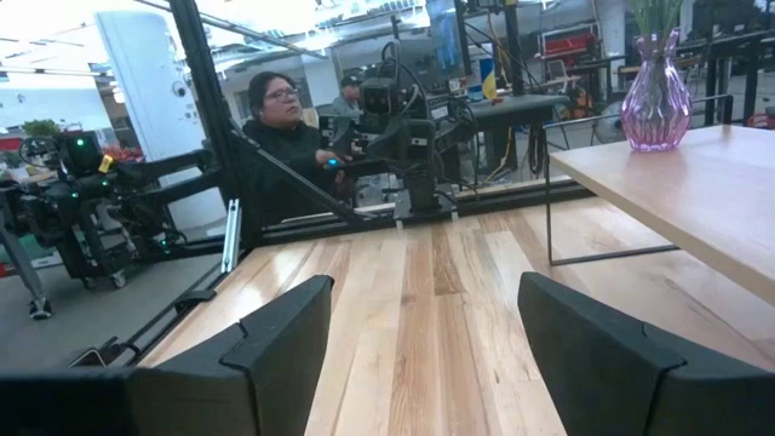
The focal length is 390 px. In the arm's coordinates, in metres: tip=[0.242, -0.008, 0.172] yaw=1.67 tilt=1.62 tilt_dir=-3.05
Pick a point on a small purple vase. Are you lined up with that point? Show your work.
Small purple vase: pixel (658, 101)
Going straight down, the gripper lands: below the picture
Error right in the picture ≈ 0.253 m
Error up in the picture ≈ 0.295 m
Picture right, in the arm's axes = (cos(yaw), sin(yaw)) = (cos(1.67), sin(1.67)) = (-0.099, 0.995)
Picture up, in the arm's axes = (-sin(yaw), cos(yaw)) = (-0.995, -0.099)
Move = error right × picture right + error up × picture up = 0.253 × (-0.099, 0.995) + 0.295 × (-0.995, -0.099) = (-0.319, 0.223) m
Goal = tip + move = (0.242, -0.008) + (-0.319, 0.223) = (-0.077, 0.215) m
Distance to move = √((-0.319)² + 0.223²) = 0.389 m
Lined up (within 0.02 m)? 0.389 ≥ 0.02, so no
